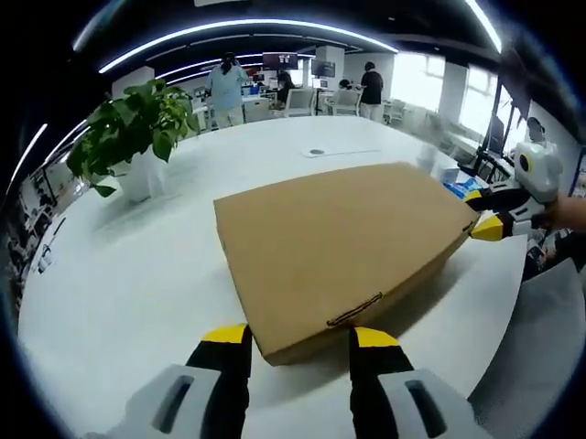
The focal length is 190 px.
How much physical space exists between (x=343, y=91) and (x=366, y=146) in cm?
264.8

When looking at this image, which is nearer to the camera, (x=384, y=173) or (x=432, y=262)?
(x=432, y=262)

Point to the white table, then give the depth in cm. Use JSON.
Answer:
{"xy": [137, 274], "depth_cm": 21.5}

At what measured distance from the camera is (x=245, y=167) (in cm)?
44.0

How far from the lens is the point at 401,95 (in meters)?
3.286

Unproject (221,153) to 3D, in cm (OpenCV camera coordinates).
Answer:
(-25.9, -27.3, 53.3)

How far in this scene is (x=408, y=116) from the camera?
10.833 feet

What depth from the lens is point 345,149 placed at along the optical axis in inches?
21.21

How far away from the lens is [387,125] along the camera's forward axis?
3.534m

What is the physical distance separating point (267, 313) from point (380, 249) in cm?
8.8

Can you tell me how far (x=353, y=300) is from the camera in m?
0.104

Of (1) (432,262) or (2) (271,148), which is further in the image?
(2) (271,148)

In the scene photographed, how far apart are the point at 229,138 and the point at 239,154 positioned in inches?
8.89

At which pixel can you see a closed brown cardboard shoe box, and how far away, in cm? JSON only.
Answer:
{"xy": [339, 238], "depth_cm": 13.8}

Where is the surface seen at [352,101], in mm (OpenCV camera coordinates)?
(801, -2205, 2464)

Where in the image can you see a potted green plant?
(137,128)

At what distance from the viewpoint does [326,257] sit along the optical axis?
0.413 feet

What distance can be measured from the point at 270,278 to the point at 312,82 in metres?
3.798

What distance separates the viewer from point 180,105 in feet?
1.012

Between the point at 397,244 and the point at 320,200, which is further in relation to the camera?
the point at 320,200
